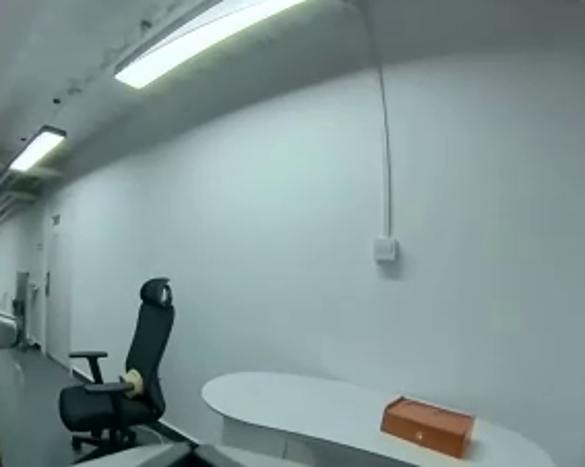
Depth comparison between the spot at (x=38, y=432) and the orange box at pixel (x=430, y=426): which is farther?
The spot at (x=38, y=432)
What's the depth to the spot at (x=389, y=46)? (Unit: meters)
1.46 m
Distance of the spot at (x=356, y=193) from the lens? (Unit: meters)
1.46 m
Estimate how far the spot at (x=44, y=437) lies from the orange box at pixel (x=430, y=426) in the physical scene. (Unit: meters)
2.26 m
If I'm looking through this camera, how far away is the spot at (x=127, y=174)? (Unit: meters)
2.40 m
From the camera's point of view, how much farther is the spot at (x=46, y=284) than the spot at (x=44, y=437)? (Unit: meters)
1.81 m
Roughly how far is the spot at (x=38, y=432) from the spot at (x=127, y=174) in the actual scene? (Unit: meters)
2.19 m
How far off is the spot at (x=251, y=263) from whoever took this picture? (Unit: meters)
1.68 m
